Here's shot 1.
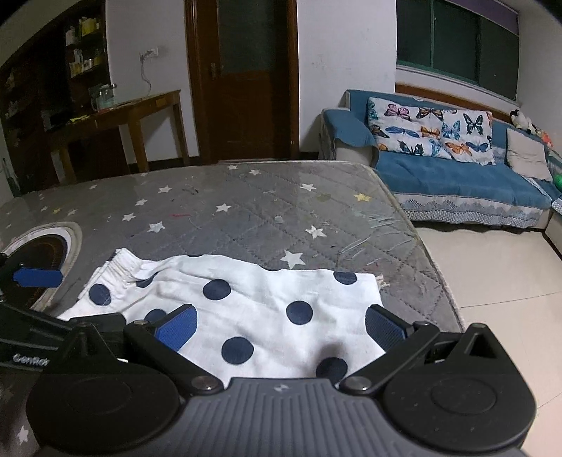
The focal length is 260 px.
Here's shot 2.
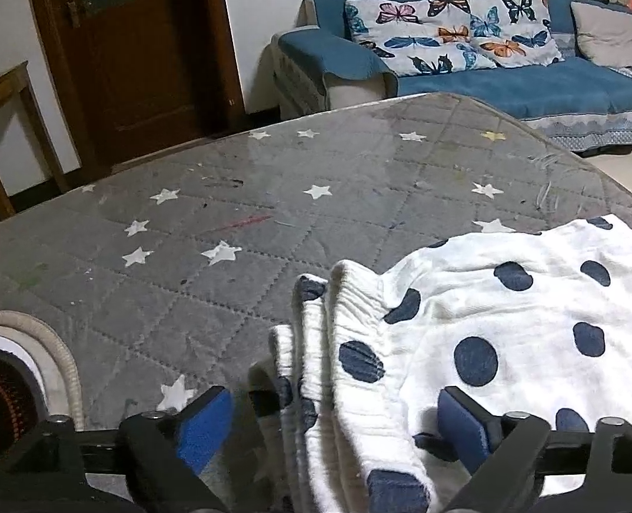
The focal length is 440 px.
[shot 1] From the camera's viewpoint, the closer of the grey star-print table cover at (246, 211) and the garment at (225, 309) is the garment.
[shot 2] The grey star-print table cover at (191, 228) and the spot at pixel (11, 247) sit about 219 mm from each other.
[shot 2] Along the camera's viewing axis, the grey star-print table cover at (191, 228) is 338 mm out.
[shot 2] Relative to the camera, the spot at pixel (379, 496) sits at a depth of 100 mm.
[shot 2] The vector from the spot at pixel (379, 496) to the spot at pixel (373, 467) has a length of 9 mm.
